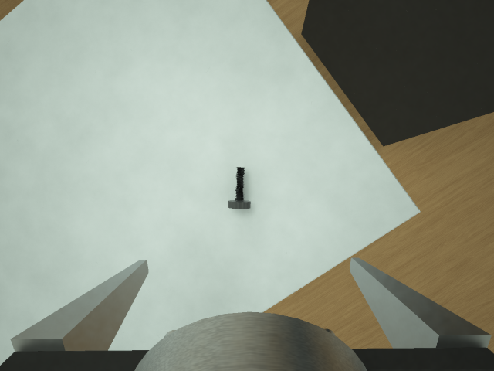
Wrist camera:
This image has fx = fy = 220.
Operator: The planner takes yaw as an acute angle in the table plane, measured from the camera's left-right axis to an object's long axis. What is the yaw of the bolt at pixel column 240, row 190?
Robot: about 88°
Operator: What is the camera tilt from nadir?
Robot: about 5°
